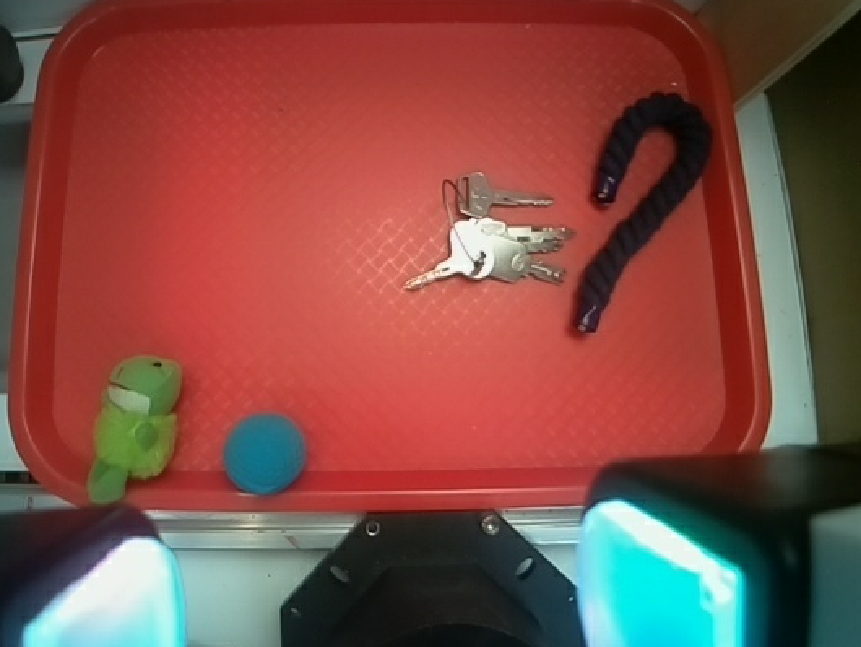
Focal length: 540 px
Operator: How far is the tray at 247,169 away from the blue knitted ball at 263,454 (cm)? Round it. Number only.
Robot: 17
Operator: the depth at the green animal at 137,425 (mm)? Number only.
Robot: 264
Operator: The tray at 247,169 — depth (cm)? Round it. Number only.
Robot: 32
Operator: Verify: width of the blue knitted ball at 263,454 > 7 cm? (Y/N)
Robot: N.
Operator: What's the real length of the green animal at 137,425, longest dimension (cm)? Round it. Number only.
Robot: 6
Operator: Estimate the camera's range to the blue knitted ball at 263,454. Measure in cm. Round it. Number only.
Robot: 27
